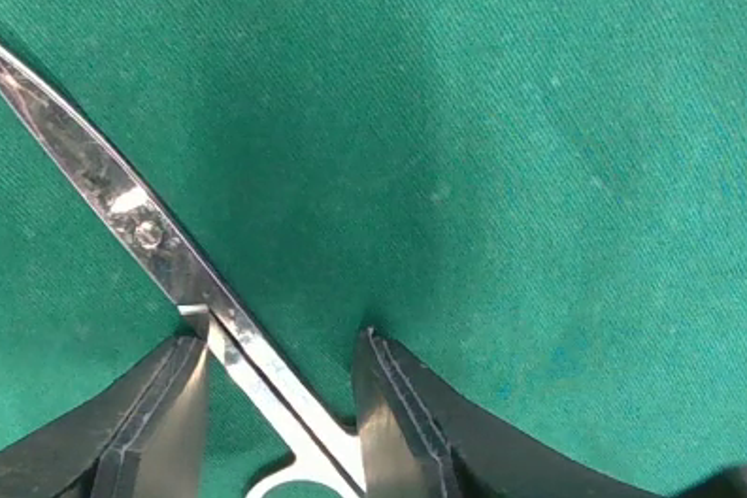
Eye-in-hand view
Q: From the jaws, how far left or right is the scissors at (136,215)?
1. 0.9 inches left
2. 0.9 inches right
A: 1
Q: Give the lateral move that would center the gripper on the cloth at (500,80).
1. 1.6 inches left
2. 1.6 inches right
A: 2
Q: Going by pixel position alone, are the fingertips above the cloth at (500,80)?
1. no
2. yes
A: 1
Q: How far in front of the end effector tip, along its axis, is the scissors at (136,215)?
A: 0.4 inches
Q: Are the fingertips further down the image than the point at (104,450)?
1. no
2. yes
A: 1
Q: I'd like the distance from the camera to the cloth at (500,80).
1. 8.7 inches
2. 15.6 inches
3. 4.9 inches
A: 3
